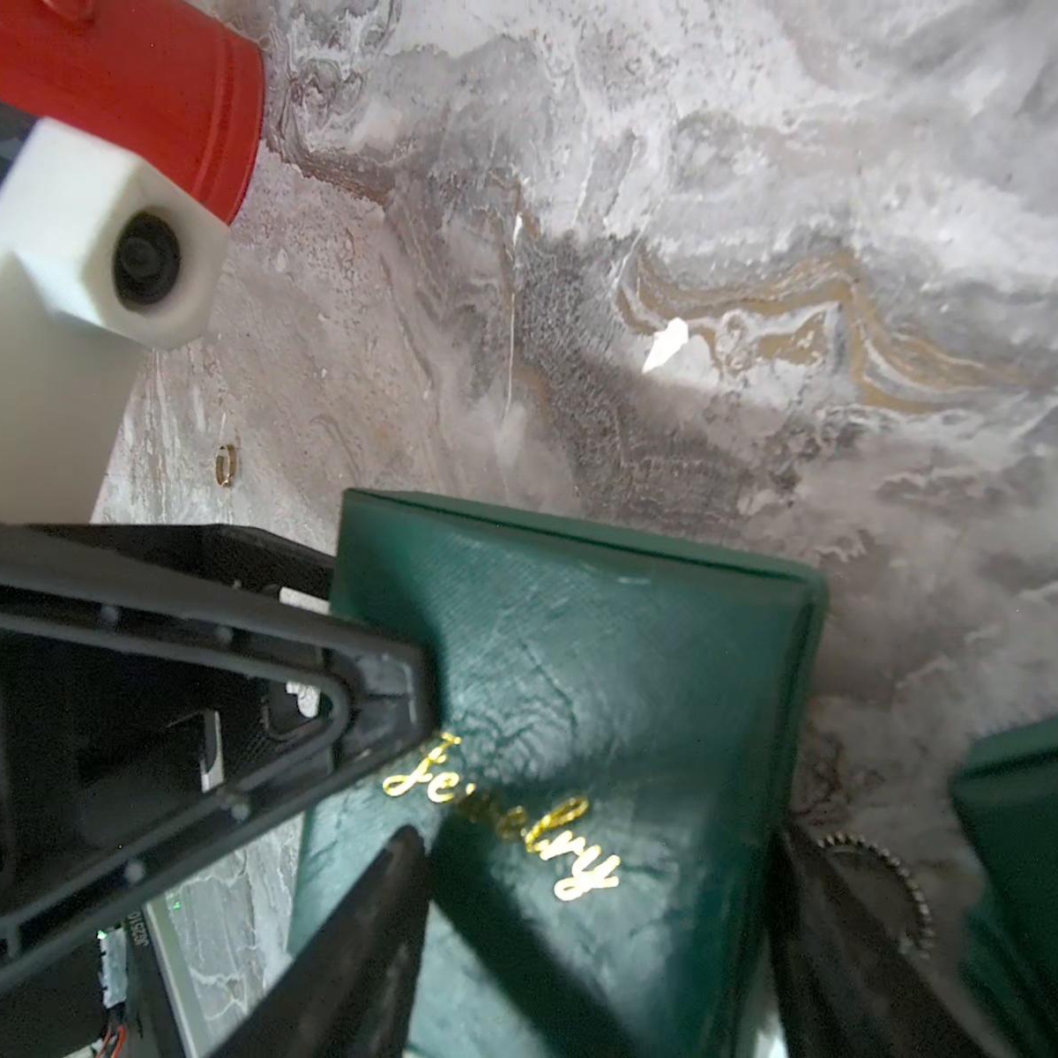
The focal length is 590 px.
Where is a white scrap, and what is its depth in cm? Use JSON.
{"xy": [665, 350], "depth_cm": 12.8}
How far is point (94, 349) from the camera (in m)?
0.13
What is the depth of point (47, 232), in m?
0.11
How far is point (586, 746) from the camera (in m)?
0.09
